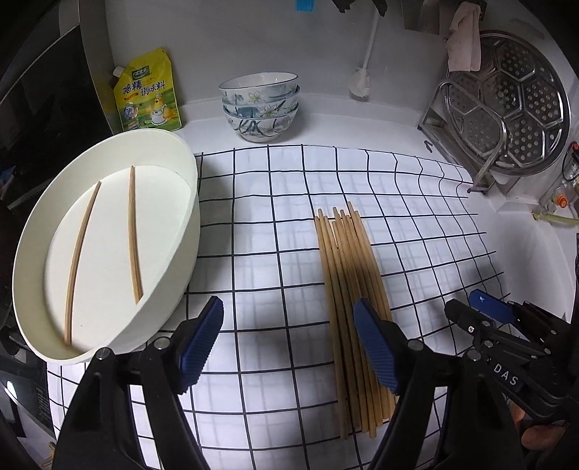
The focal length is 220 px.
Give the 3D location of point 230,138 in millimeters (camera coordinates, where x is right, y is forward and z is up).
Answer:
(-100, 337, 177)

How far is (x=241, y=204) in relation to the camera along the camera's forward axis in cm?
25.9

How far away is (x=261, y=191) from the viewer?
272mm

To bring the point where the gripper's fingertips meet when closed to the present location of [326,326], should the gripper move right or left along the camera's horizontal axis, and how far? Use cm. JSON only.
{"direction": "right", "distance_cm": 3.6}

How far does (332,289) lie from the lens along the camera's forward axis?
8.44 inches

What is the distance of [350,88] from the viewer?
0.35 m

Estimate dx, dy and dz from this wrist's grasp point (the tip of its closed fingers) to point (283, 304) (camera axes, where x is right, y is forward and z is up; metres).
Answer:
(-0.005, 0.075, -0.024)

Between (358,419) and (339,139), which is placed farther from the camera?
(339,139)

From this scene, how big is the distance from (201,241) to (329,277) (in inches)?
5.62

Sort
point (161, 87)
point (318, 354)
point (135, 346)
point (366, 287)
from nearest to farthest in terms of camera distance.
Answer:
point (135, 346) → point (318, 354) → point (366, 287) → point (161, 87)

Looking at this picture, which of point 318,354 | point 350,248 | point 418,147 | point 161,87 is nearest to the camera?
point 318,354

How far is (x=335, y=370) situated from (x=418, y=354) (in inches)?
5.17

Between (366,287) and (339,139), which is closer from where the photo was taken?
(366,287)

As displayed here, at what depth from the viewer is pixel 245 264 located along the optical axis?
0.22 meters

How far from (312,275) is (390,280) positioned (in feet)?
0.29

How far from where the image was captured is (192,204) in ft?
0.52

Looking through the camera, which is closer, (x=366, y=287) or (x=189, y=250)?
(x=189, y=250)

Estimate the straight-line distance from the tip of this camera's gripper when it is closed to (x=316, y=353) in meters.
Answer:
0.09

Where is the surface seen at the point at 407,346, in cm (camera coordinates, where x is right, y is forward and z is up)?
(4.7, 7.2, -4.1)

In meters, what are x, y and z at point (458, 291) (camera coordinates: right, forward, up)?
(0.219, 0.220, -0.064)

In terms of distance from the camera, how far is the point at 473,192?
32.2 centimetres

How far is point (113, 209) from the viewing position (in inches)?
8.52

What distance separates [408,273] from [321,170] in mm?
179

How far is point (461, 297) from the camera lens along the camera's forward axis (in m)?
0.22

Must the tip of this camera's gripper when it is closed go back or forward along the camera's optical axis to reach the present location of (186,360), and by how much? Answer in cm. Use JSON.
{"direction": "back", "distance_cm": 6.3}

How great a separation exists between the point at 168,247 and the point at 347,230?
19.7 centimetres

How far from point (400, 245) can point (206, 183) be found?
261 mm
